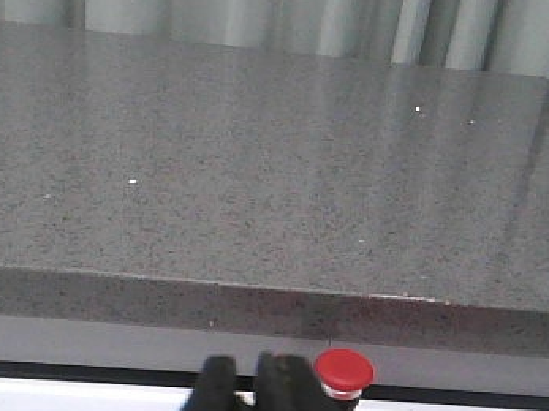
1. The point at (296, 233) or the point at (223, 149), which one's closer? Tell me briefly.
Going with the point at (296, 233).
2. What distance separates the point at (473, 2) from the point at (296, 233)? Tell me briefly.
They're about 55.8 centimetres apart.
3. Now find how far the point at (302, 0) is from the point at (223, 149). Tell me briefly.
Roughly 37.0 centimetres in a straight line.
4. From the point at (0, 196), how far is the point at (60, 146)? Tell me briefly.
Best guess: 11.5 centimetres.
5. Looking at this photo, what's the depth of the point at (189, 282)? Tell me briefly.
Around 54.0 centimetres.
6. Which has the lower depth value, the point at (0, 196) or the point at (60, 146)? Tell me briefly.
The point at (0, 196) is the nearer one.
